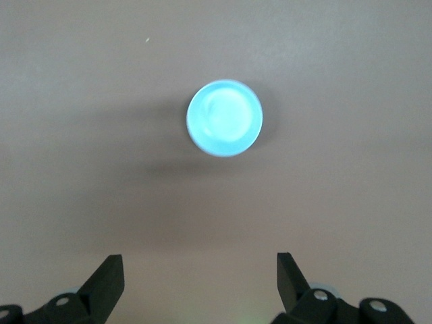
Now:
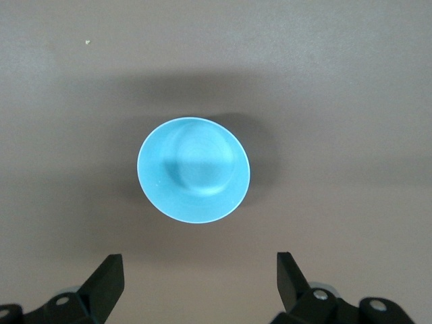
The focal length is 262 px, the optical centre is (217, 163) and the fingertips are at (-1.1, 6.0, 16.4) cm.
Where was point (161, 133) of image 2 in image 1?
[199, 98]
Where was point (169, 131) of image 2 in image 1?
[204, 96]
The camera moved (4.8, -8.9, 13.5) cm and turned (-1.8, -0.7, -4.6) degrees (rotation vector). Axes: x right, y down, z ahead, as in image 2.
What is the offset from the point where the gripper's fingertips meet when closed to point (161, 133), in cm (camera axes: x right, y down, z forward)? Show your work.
Same point in image 1: (199, 98)
Lens distortion: small
Without the rotation = (199, 98) rotated by (1.8, 0.7, 4.6) degrees = (208, 88)
Disparity in x = 208 - 161 = 47 px
Pixels from centre = 208 - 217 = -9 px
Depth = (focal length * move right - pixels from centre * move ahead) / disparity = (262 * 4.8 - (-9) * 13.5) / 47 = (1257.6 - (-121.5)) / 47 = 1379.1 / 47 = 29.3 cm
Right of the camera = (x - centre x) * depth / focal length = (161 - 217) * 29.3 / 262 = -6.3 cm
Down from the camera = (y - centre y) * depth / focal length = (133 - 163) * 29.3 / 262 = -3.4 cm
From the fingertips = (right, down, depth) - fingertips = (-6.3, -3.4, 29.3) - (-1.1, 6.0, 16.4) = (-5.2, -9.4, 12.9) cm
Between the fingers? no
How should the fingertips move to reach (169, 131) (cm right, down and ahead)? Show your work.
Same point in image 1: (204, 96)
Lens distortion: small
Without the rotation = (204, 96) rotated by (1.8, 0.7, 4.6) degrees = (213, 86)
Disparity in y = 86 - 131 = -45 px
Pixels from centre = 86 - 163 = -77 px
Depth = (focal length * move down - pixels from centre * move ahead) / disparity = (262 * (-8.9) - (-77) * 13.5) / (-45) = (-2331.8 - (-1039.5)) / (-45) = -1292.3 / (-45) = 28.7 cm
Right of the camera = (x - centre x) * depth / focal length = (169 - 217) * 28.7 / 262 = -5.3 cm
Down from the camera = (y - centre y) * depth / focal length = (131 - 163) * 28.7 / 262 = -3.5 cm
From the fingertips = (right, down, depth) - fingertips = (-5.3, -3.5, 28.7) - (-1.1, 6.0, 16.4) = (-4.2, -9.5, 12.3) cm
Between the fingers? no
